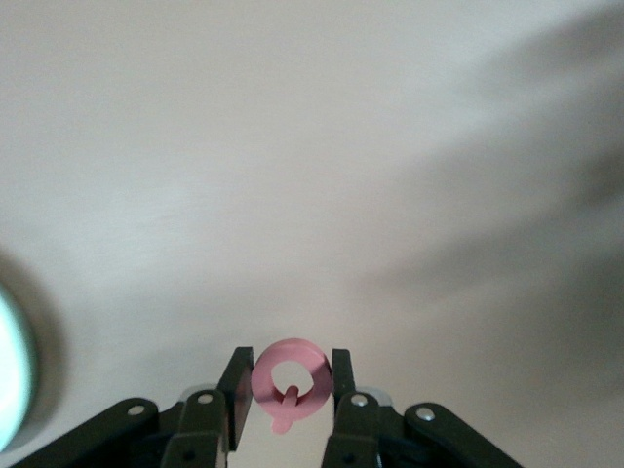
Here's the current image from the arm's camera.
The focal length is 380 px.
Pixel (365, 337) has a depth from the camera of 29.3 cm.
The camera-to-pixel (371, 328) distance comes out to 29.2 cm.
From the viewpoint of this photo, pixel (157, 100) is 28.1 cm away.
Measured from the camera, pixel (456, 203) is 27.5 cm away.
